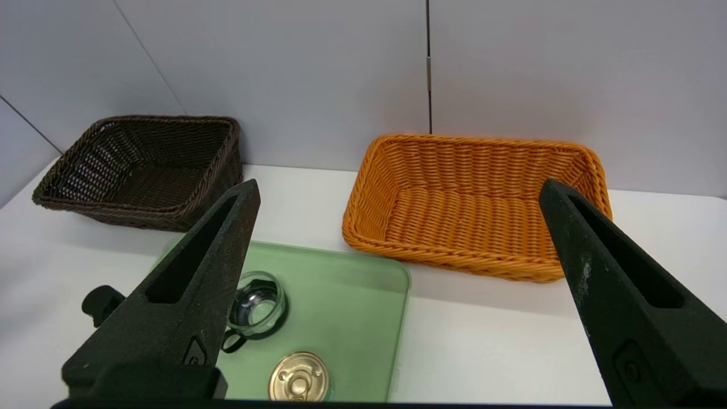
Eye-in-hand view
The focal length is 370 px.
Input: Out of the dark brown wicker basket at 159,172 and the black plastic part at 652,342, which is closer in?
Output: Going with the black plastic part.
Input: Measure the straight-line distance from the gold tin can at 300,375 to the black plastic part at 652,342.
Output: About 378 millimeters, straight-line.
